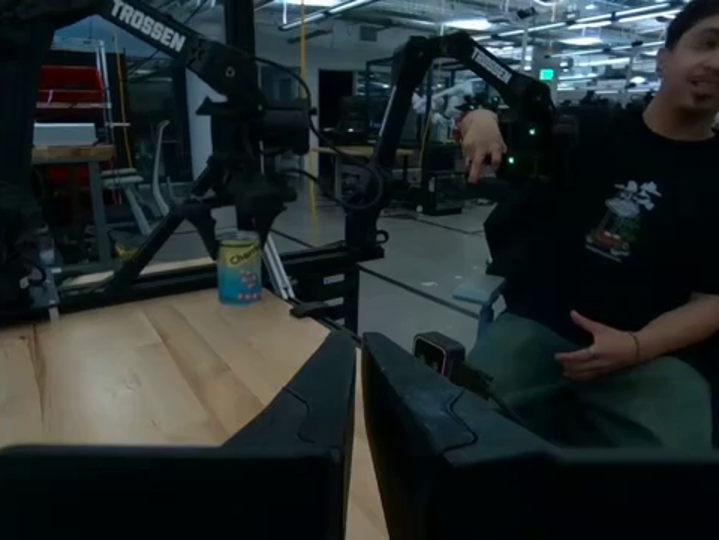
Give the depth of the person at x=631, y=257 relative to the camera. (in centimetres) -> 79.3 cm.
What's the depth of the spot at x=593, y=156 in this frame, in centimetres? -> 81.3 cm.
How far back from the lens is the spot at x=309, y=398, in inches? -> 2.8 in.
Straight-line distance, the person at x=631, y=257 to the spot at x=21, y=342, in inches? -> 34.7 in.
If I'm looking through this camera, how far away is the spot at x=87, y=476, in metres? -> 0.033 m.
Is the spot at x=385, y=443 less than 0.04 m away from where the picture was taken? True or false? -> False.
